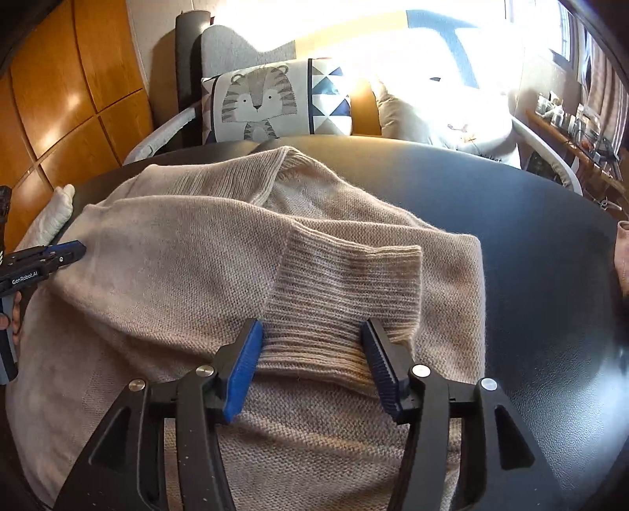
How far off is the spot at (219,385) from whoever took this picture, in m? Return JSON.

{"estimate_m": 0.072}

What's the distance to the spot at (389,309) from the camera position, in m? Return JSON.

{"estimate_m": 0.124}

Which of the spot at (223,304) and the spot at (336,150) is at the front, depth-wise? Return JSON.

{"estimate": "spot at (223,304)"}

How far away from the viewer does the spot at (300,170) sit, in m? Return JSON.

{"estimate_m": 0.208}

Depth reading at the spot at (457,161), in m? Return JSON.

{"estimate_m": 0.267}

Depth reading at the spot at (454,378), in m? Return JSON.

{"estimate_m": 0.100}

